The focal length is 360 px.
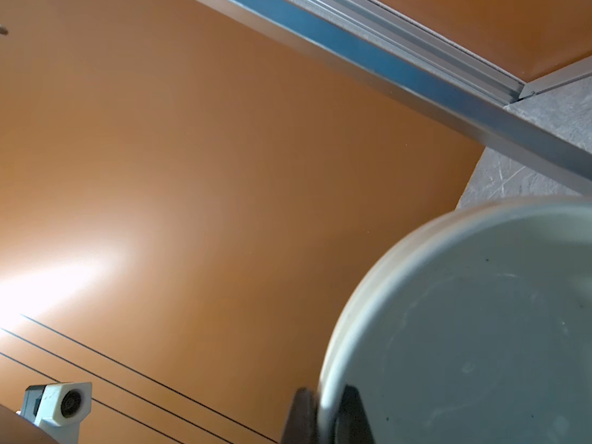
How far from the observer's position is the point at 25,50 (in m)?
0.581

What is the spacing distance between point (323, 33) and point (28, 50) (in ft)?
2.081

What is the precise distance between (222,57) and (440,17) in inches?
12.55

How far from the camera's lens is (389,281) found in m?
0.086

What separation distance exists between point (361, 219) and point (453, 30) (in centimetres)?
27.8

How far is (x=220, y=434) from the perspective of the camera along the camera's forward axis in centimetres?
62.7

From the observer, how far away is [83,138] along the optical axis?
590mm

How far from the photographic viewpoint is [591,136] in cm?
27.1

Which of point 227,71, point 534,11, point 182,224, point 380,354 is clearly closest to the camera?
point 380,354

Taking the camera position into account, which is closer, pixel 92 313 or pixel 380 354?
pixel 380 354

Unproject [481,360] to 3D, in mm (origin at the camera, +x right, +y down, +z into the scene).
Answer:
(68, 47, 130)

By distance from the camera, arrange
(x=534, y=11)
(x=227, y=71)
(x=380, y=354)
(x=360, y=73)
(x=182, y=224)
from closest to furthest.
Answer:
(x=380, y=354) → (x=360, y=73) → (x=534, y=11) → (x=227, y=71) → (x=182, y=224)

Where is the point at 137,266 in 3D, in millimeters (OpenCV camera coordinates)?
(-248, 63, 607)

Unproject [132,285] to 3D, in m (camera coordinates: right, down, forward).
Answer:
(-0.257, 0.092, 0.612)

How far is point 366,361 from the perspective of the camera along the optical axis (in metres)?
0.112

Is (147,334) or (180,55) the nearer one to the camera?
(180,55)

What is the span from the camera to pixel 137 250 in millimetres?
604

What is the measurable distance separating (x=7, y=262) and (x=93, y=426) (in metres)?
0.284

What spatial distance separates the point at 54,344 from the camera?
2.095 feet

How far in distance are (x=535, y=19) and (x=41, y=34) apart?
0.678 metres

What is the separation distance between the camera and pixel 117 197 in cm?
59.7

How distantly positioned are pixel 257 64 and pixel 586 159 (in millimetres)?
496

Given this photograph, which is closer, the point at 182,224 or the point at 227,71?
the point at 227,71
